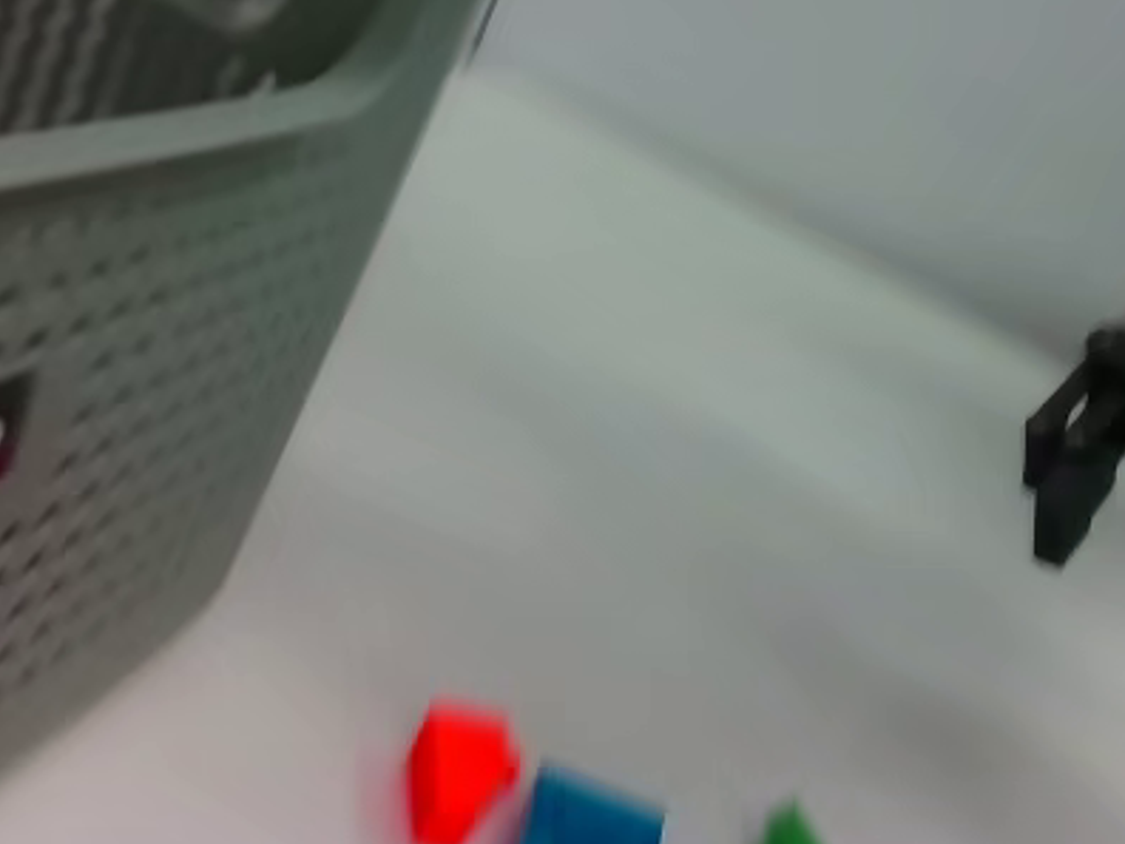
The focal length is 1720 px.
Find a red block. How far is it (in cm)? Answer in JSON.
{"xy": [464, 760], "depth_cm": 39.0}
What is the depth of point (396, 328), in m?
0.617
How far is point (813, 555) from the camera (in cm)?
58.4
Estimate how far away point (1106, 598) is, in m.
0.653
